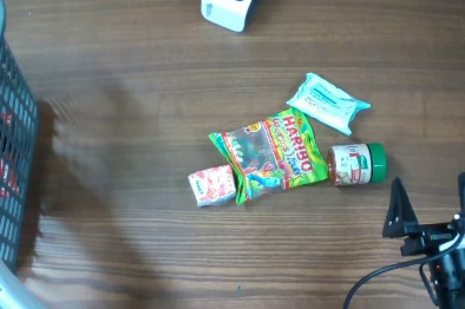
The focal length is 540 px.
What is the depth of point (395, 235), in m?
0.694
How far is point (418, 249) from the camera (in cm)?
69.6
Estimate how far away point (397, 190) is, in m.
0.717
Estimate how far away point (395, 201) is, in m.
0.729
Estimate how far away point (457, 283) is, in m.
0.662
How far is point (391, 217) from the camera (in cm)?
72.8
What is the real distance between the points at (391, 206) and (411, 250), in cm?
6.5
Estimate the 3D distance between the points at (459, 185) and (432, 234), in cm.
11.9
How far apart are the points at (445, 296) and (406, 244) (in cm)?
8.1
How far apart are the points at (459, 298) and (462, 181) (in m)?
0.188
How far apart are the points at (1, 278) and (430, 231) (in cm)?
50.5
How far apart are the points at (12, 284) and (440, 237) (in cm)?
51.8
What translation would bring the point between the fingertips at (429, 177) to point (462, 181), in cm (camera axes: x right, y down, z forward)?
4.8, 0.5, 0.5
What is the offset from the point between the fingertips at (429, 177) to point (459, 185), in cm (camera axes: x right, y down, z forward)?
4.7, 1.2, 1.1
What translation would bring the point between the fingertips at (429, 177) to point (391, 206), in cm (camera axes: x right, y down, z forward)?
-5.5, 4.0, -1.0
